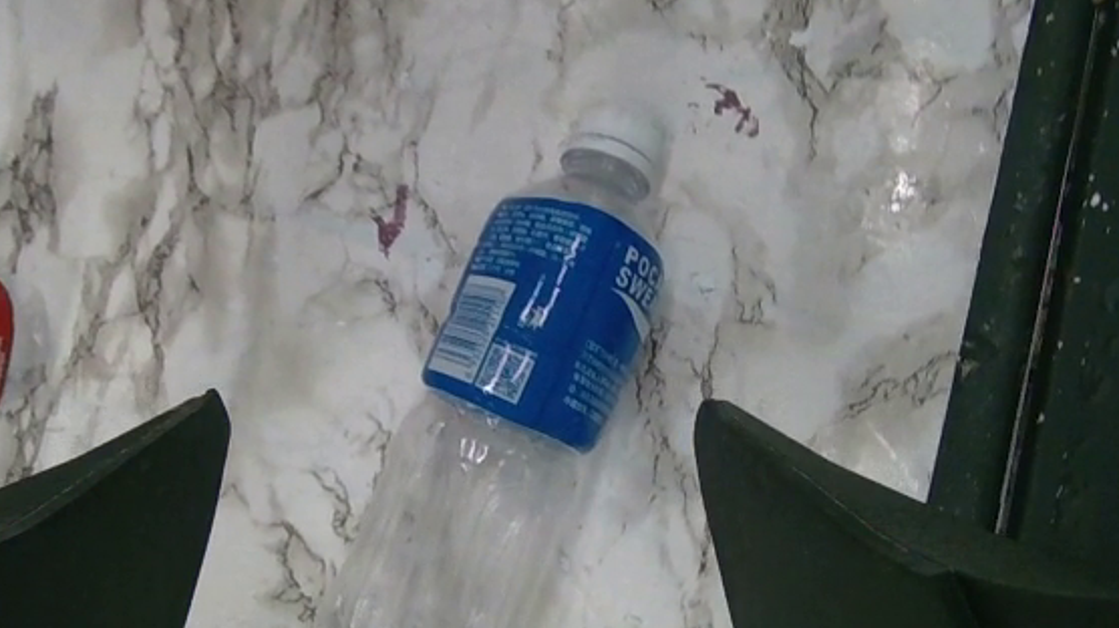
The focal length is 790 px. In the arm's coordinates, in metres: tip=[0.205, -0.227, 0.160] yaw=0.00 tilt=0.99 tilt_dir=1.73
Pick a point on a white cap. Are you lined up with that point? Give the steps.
White cap: pixel (624, 129)
Spot straight below the gripper: (536, 412)
Offset right in the image: about 0.025 m
Offset up in the image: about 0.093 m
Image right, in the arm's axes = (cos(yaw), sin(yaw)) = (cos(0.00), sin(0.00)) = (1.000, 0.000)
Image up, in the arm's axes = (-sin(yaw), cos(yaw)) = (0.000, 1.000)
Move = offset right * image right + offset up * image up = 0.025 * (1.000, 0.000) + 0.093 * (0.000, 1.000) = (0.025, 0.093) m
New position = tip + move = (0.205, -0.227) + (0.025, 0.093) = (0.230, -0.134) m
Distance to move = sqrt(0.025^2 + 0.093^2) = 0.096 m
Lined up (within 0.02 m)? 0.096 >= 0.02, so no
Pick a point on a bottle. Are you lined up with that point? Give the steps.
Bottle: pixel (433, 596)
Spot straight below the gripper: (536, 412)
Offset right in the image: about -0.051 m
Offset up in the image: about -0.071 m
Image right, in the arm's axes = (cos(yaw), sin(yaw)) = (cos(0.00), sin(0.00)) = (1.000, 0.000)
Image up, in the arm's axes = (-sin(yaw), cos(yaw)) = (0.000, 1.000)
Move = offset right * image right + offset up * image up = -0.051 * (1.000, 0.000) + (-0.071) * (0.000, 1.000) = (-0.051, -0.071) m
New position = tip + move = (0.205, -0.227) + (-0.051, -0.071) = (0.154, -0.298) m
Distance to move = sqrt((-0.051)^2 + (-0.071)^2) = 0.087 m
Lined up (within 0.02 m)? 0.087 >= 0.02, so no
